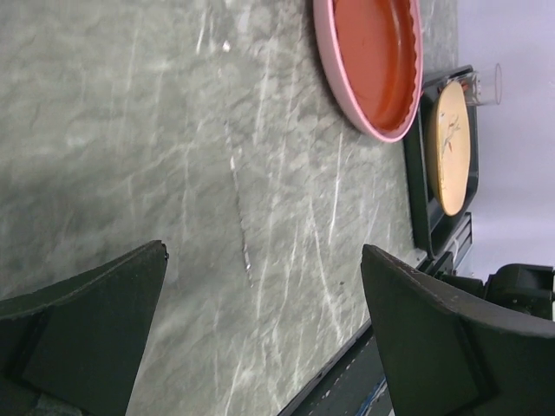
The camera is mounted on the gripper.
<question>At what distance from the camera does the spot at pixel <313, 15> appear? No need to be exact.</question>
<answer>265 millimeters</answer>
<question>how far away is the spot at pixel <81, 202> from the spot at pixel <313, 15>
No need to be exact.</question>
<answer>224 millimeters</answer>
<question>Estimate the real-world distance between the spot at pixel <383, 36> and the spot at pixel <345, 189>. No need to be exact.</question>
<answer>174 millimeters</answer>
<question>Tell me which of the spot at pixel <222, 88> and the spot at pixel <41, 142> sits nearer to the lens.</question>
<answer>the spot at pixel <41, 142></answer>
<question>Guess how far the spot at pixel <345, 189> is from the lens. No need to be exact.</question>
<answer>313 millimeters</answer>
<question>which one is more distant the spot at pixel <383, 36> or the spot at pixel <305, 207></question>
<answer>the spot at pixel <383, 36></answer>
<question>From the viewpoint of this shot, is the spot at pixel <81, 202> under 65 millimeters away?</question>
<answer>no</answer>
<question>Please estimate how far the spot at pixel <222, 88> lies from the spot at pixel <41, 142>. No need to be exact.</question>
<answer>101 millimeters</answer>
